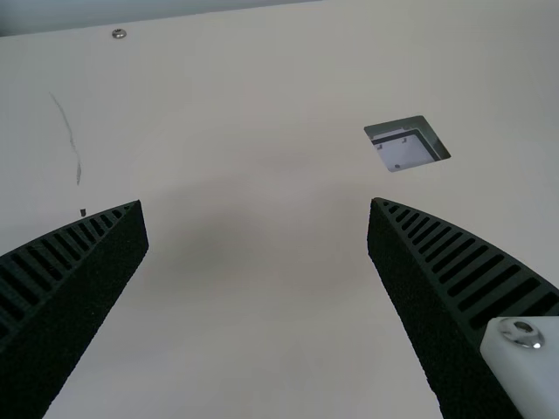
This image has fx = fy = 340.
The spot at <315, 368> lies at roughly 0.197 meters from the camera.
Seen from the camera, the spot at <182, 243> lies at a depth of 0.230 meters.
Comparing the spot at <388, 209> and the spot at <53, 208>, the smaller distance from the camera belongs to the spot at <388, 209>.
